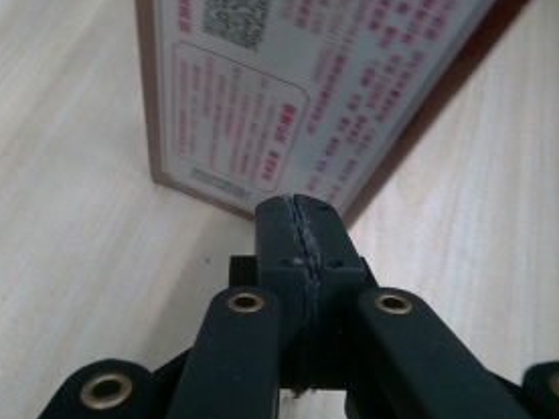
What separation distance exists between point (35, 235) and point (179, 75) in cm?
6.4

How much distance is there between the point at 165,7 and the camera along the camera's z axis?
0.078m

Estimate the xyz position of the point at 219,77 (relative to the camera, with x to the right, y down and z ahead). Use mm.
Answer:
(-12, -27, 89)

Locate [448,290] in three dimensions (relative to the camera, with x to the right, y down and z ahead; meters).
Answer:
(0.050, 0.024, 0.135)

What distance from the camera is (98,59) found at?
0.486 ft

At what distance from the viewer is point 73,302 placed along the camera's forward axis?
0.112 metres

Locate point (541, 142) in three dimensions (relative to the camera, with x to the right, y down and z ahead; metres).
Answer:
(0.098, -0.025, 0.170)

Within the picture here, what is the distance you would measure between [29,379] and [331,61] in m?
0.100

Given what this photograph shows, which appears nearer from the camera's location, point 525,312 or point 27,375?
point 27,375

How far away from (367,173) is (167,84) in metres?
0.049

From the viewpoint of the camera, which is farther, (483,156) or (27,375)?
(483,156)

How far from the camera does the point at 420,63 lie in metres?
0.073

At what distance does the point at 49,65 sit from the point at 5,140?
0.106ft

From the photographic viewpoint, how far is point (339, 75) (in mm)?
80

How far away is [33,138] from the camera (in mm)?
130

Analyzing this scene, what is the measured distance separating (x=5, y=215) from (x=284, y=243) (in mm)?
86

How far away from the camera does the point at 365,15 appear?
6.9 centimetres

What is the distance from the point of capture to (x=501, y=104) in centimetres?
17.5

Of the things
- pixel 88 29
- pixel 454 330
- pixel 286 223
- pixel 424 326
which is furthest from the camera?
pixel 88 29

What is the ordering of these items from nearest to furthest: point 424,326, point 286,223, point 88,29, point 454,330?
point 424,326, point 286,223, point 454,330, point 88,29

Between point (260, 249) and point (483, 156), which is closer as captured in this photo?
point (260, 249)

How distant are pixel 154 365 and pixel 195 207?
0.150ft

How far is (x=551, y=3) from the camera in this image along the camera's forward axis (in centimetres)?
21.2
